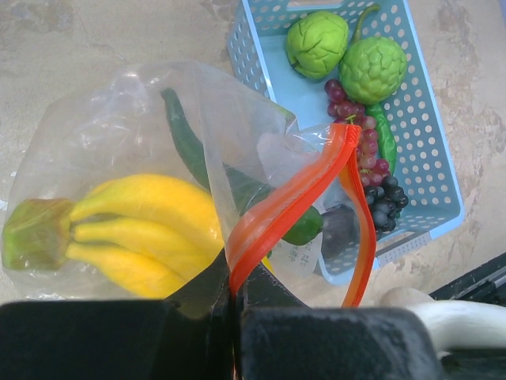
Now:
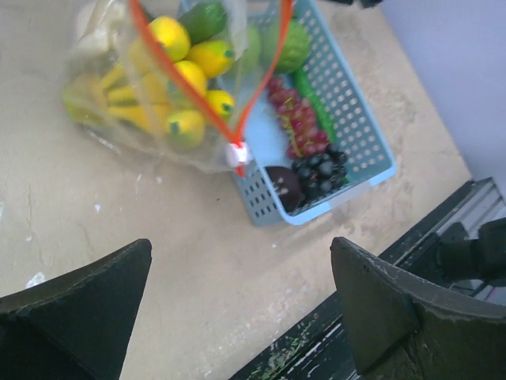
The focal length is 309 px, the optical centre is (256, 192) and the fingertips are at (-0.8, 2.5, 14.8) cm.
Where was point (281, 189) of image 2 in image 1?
[326, 235]
